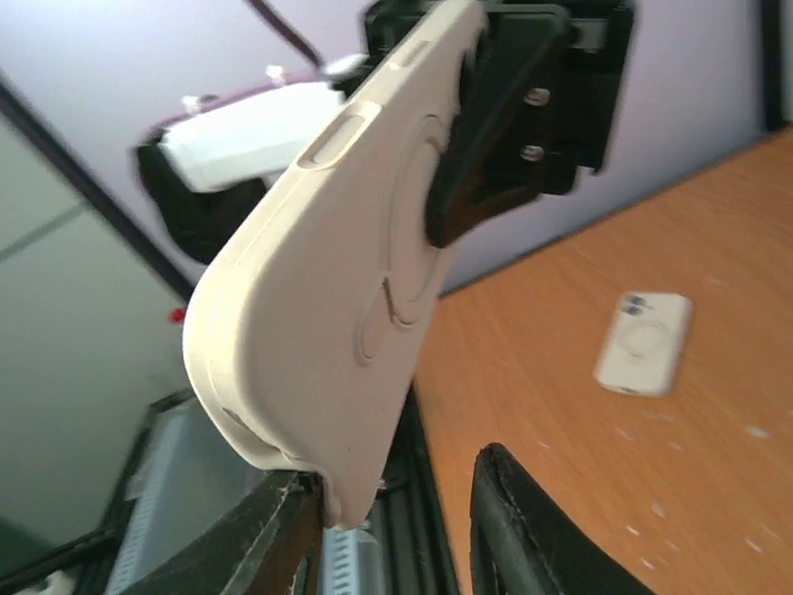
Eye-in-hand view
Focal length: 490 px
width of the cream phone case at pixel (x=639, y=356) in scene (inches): 3.2
